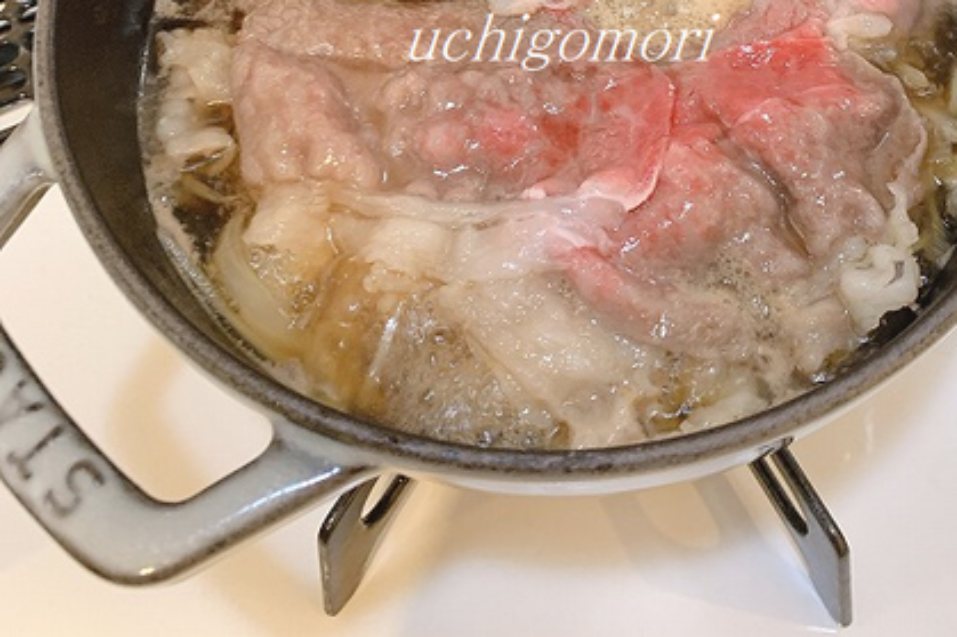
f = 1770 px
- How far away does the pot rim sit from the point where this was shot, in millimetres?
- about 346 mm
- Estimate the camera's range to the thinly sliced beef located at column 528, row 131. In millimetres, please.
- about 429 mm
- Is the spot at column 855, row 512 out past 1100 mm from the camera? Return a boolean.
- false
- Check if the spot at column 46, row 295 is closer to camera than the spot at column 480, row 348. Return a boolean.
- false
- What depth does the camera see the spot at column 654, row 514 at, in millimetres?
- about 440 mm
- Give an estimate of the distance between the pot rim located at column 565, row 462 and the thinly sliced beef located at column 528, row 131. In millimetres, please.
- about 105 mm
